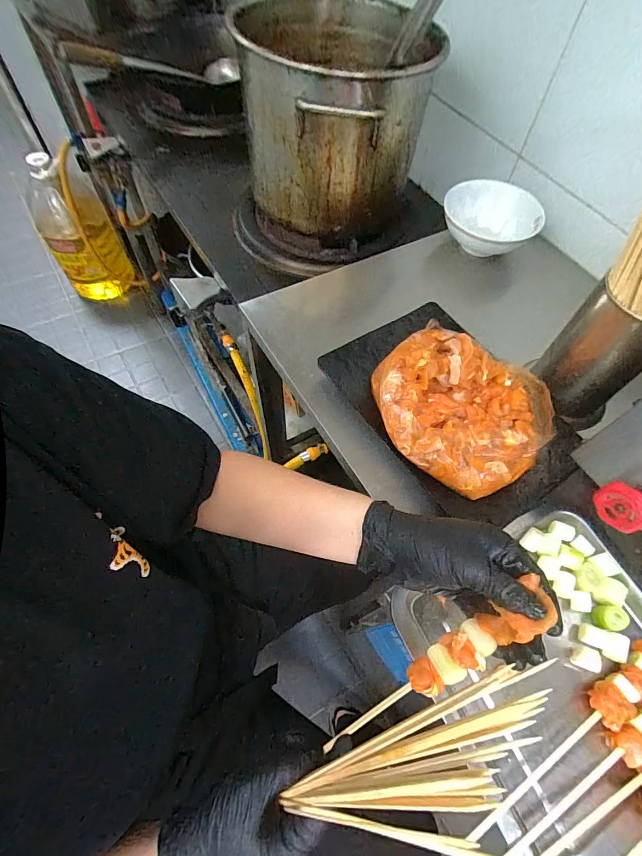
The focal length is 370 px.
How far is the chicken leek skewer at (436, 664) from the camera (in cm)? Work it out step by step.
Opposite edges: (341, 735), (541, 583)
Real size ≈ 19.5 cm
Size in the image = √((541 − 341)² + (735 − 583)²) = 251 px
Distance from the camera = focal length × real size / size in the image = 370 × 19.5 / 251 = 28.7 cm
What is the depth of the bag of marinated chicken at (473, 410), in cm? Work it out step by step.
Opposite edges: (382, 360), (535, 462)
Real size ≈ 21.7 cm
Size in the image = √((535 − 382)² + (462 − 360)²) = 184 px
Distance from the camera = focal length × real size / size in the image = 370 × 21.7 / 184 = 43.6 cm
